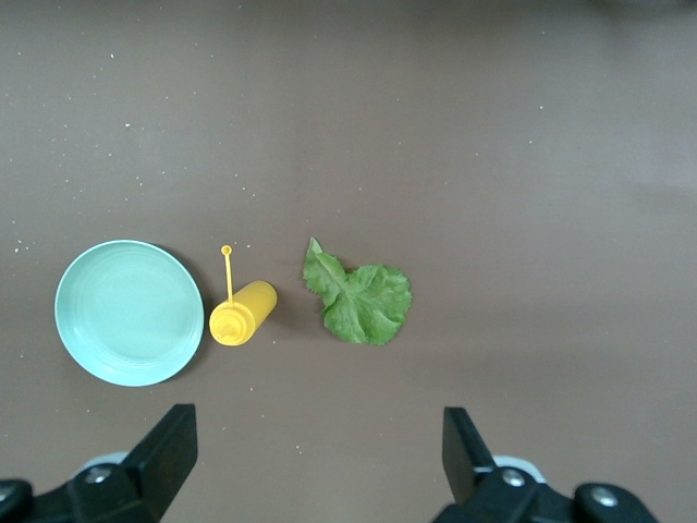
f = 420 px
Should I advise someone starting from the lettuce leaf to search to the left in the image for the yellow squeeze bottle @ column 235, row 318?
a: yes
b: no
a: yes
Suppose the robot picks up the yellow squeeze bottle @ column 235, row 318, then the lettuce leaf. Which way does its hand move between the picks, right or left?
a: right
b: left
a: right
